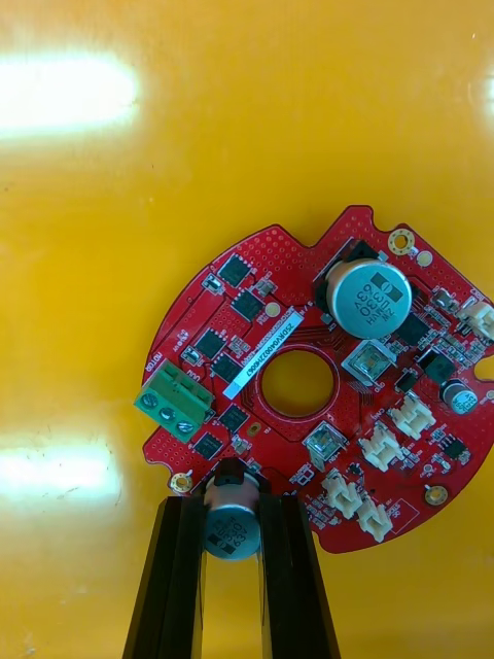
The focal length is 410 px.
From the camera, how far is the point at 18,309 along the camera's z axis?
0.101 metres

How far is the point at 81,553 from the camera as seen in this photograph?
0.415 ft

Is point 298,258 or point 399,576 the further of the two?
point 399,576

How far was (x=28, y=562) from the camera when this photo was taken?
0.414ft

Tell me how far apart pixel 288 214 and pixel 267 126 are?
0.020 meters

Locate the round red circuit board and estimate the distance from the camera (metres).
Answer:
(279,269), 0.094 metres

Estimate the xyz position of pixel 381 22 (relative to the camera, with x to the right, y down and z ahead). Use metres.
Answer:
(0.031, -0.064, 0.087)

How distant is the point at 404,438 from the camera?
10.5 centimetres

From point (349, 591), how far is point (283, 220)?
0.428 feet

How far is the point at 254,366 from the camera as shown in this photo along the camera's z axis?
3.93 inches

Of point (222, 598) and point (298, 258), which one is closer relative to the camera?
point (298, 258)

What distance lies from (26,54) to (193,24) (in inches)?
1.41

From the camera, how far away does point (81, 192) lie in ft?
0.306

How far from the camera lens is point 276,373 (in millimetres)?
106

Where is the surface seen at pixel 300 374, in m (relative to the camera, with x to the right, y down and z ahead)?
(0.016, 0.014, 0.106)

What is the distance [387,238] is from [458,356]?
3.5 cm

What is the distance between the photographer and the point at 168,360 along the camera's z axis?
0.099 meters

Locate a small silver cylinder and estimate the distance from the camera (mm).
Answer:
(230, 531), 97 mm
